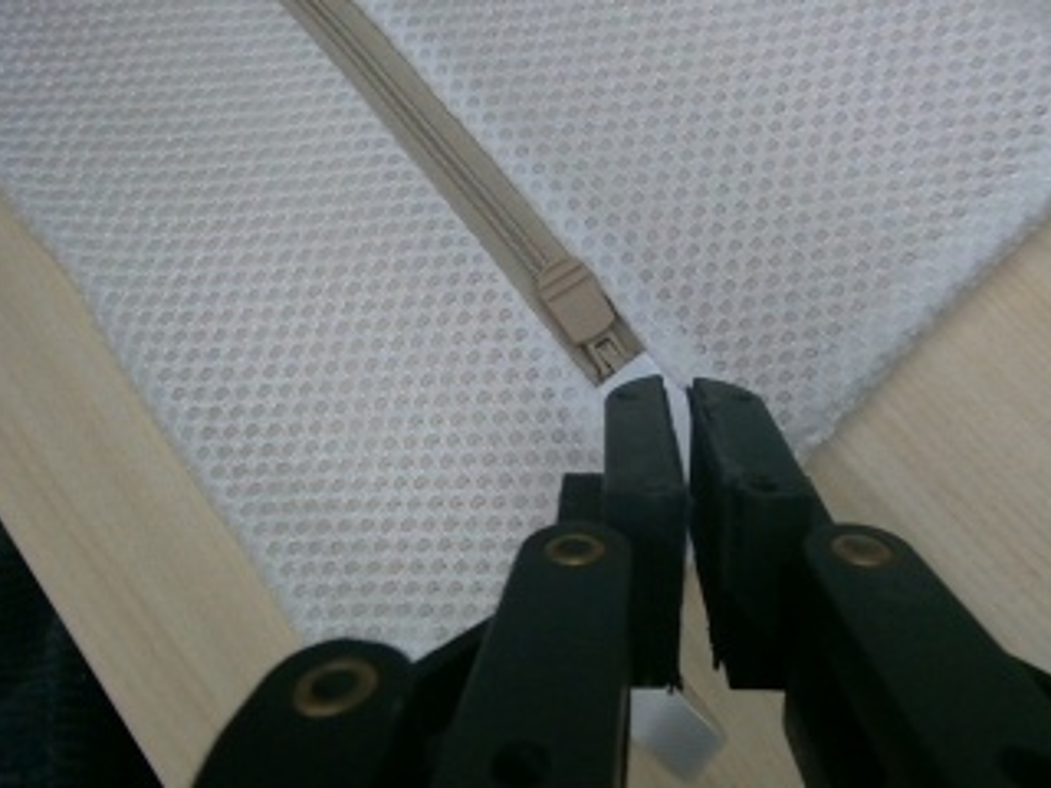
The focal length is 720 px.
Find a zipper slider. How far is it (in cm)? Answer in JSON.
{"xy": [576, 303], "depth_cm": 14.3}
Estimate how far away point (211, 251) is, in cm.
15.2
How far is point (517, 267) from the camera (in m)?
0.146
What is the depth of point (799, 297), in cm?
14.1
